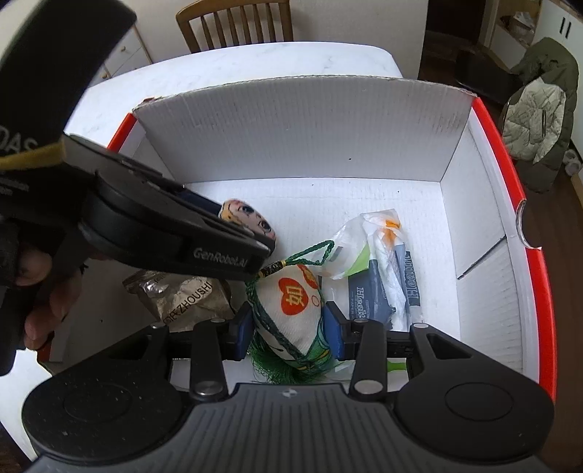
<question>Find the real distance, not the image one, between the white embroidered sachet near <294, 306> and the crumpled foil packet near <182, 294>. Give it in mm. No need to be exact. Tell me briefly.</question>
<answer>Close to 92 mm.</answer>
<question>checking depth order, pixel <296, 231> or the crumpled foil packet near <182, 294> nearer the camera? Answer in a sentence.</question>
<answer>The crumpled foil packet near <182, 294> is nearer the lens.</answer>
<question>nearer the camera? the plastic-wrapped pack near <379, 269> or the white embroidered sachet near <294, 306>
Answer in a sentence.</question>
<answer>The white embroidered sachet is nearer the lens.</answer>
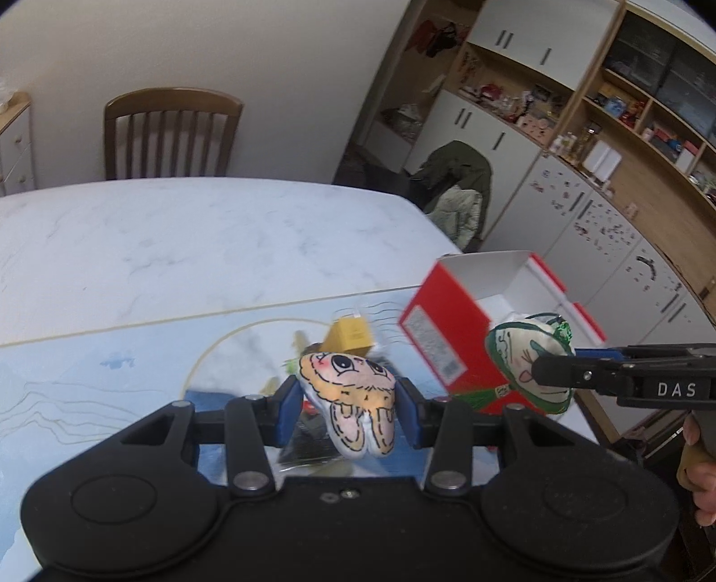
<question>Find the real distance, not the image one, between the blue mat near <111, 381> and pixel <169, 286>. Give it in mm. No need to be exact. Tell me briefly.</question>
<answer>Close to 135 mm.</answer>
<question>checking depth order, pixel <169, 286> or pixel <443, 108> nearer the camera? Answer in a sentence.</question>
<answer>Pixel <169, 286> is nearer the lens.</answer>
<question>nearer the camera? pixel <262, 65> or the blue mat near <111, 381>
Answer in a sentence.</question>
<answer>The blue mat near <111, 381> is nearer the lens.</answer>
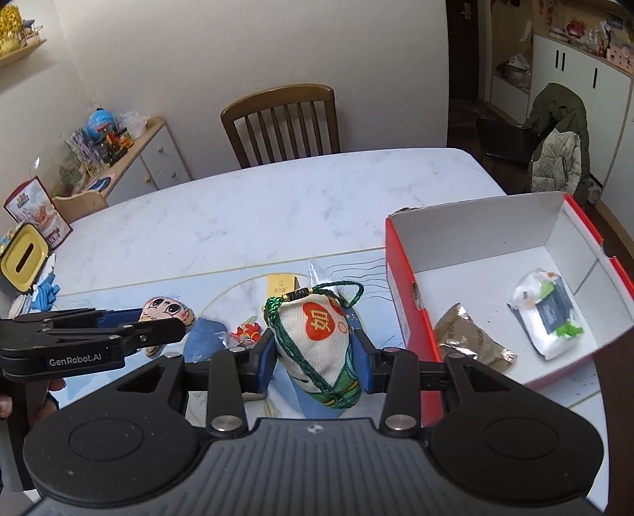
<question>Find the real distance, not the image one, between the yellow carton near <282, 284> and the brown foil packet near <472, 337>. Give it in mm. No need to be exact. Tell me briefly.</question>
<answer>Close to 214 mm.</answer>
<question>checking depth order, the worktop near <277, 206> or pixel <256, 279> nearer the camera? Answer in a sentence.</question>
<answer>Pixel <256, 279> is nearer the lens.</answer>
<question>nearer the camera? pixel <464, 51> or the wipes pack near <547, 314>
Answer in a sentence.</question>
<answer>The wipes pack near <547, 314> is nearer the lens.</answer>
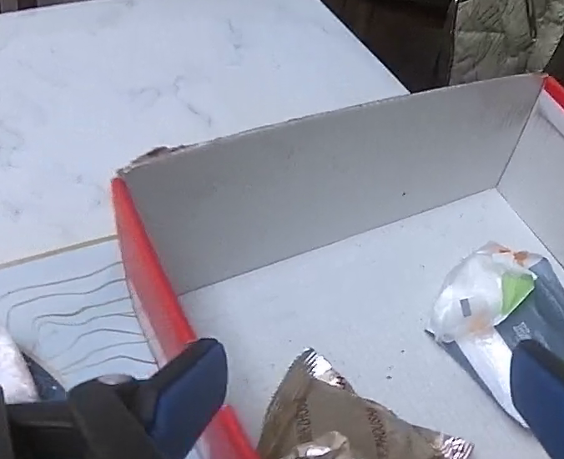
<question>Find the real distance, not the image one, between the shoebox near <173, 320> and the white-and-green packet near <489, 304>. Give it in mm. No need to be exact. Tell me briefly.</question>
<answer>Close to 191 mm.</answer>
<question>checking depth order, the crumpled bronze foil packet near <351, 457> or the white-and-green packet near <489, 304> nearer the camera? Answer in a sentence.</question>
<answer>The crumpled bronze foil packet is nearer the lens.</answer>
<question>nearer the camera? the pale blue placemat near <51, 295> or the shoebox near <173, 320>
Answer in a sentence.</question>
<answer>The shoebox is nearer the lens.</answer>
